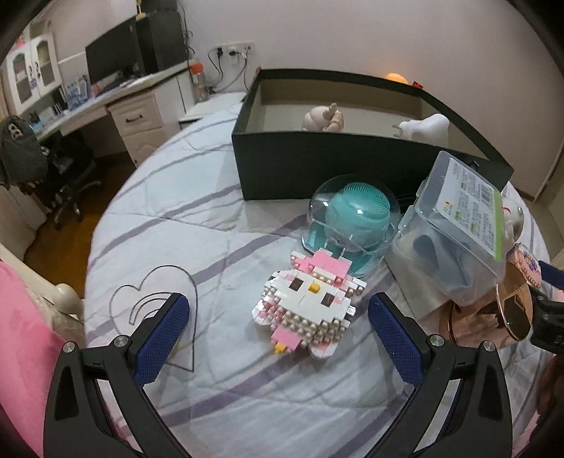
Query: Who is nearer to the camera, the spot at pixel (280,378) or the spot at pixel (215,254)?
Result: Should be the spot at pixel (280,378).
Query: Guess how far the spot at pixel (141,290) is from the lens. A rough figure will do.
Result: It's about 114 mm away.
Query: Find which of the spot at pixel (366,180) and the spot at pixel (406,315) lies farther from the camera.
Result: It's the spot at pixel (366,180).
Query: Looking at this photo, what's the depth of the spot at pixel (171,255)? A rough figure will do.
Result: About 130 mm.
